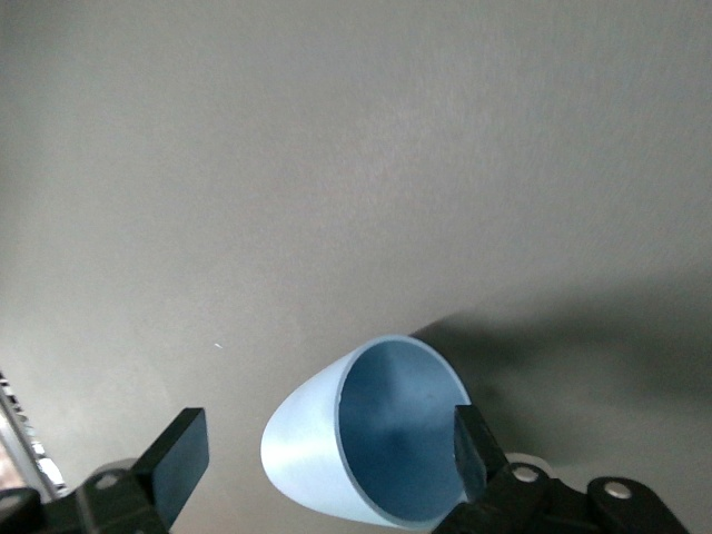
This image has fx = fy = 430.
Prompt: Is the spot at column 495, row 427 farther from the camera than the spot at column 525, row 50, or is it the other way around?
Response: spot at column 495, row 427

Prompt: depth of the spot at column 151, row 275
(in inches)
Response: 15

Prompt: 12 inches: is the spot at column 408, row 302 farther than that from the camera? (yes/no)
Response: no

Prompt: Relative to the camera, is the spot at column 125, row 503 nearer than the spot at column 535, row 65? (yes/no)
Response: yes

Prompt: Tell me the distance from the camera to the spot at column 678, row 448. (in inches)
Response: 6

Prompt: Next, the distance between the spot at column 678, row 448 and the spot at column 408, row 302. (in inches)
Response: 5

